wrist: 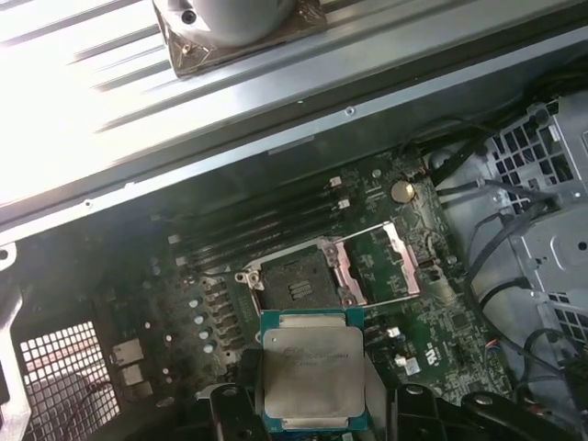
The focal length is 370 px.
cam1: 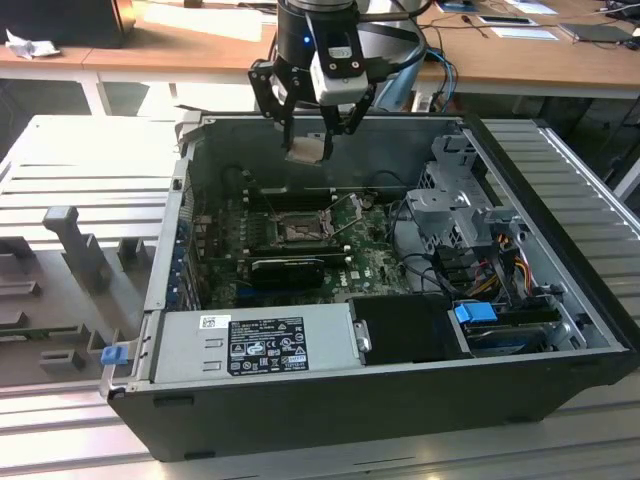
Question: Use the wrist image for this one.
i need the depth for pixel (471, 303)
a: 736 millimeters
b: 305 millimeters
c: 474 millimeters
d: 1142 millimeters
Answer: b

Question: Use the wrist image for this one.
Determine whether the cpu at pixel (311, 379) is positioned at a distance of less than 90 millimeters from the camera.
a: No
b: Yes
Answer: a

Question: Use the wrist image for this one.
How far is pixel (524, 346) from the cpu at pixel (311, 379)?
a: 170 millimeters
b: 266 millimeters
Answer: b

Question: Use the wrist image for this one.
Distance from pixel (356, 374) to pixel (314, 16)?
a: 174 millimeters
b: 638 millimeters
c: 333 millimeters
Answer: c

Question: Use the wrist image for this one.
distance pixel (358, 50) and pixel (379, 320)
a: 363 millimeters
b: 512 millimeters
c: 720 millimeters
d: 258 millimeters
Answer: d

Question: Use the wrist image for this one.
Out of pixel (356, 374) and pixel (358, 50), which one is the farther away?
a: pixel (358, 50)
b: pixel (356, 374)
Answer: a

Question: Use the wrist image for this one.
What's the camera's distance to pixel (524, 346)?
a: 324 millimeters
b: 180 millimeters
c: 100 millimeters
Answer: a

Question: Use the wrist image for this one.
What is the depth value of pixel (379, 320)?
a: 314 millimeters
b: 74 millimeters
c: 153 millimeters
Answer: a

